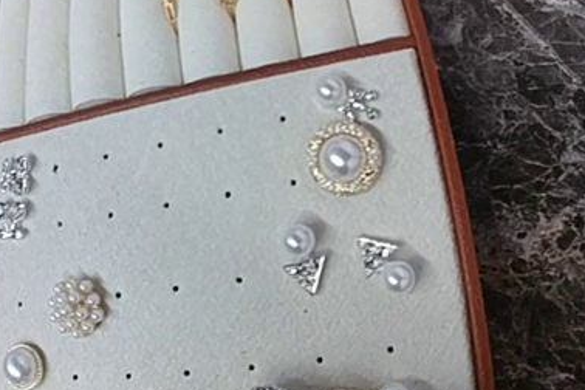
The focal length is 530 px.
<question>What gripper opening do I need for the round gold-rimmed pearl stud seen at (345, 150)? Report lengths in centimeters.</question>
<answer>1.5</answer>
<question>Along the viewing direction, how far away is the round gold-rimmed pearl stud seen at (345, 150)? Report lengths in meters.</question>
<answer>0.109</answer>
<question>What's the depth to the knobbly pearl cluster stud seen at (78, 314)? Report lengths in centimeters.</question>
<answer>11.4</answer>
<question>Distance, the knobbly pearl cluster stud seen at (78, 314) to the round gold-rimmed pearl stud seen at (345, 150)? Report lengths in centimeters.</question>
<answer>7.1</answer>
